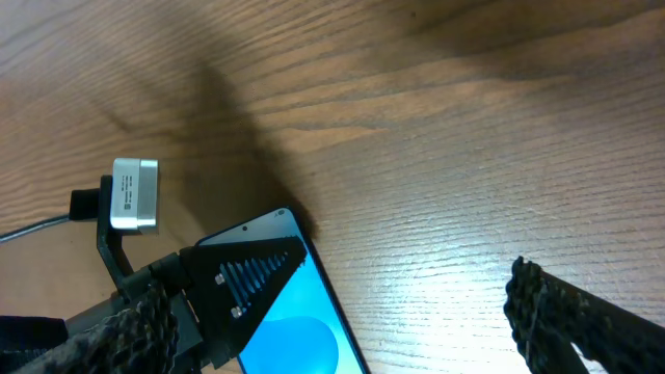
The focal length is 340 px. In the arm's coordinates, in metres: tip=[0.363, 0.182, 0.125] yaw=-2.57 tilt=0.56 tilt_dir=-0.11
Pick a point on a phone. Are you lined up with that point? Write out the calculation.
Phone: pixel (303, 343)
Going straight down, the gripper lands at: (421, 224)
Offset right in the picture ≈ -0.081 m
Offset up in the picture ≈ -0.096 m
Picture right, in the arm's axes = (cos(yaw), sin(yaw)) = (cos(-2.57), sin(-2.57)) = (-0.841, -0.541)
Picture up, in the arm's axes = (-sin(yaw), cos(yaw)) = (0.541, -0.841)
Move = offset right · picture right + offset up · picture up = -0.081 · (-0.841, -0.541) + (-0.096) · (0.541, -0.841) = (0.016, 0.125) m
Goal = tip + move = (0.363, 0.182) + (0.016, 0.125) = (0.379, 0.307) m
Distance to move = √(0.016² + 0.125²) = 0.126 m
Lined up (within 0.02 m)? 0.126 ≥ 0.02, so no
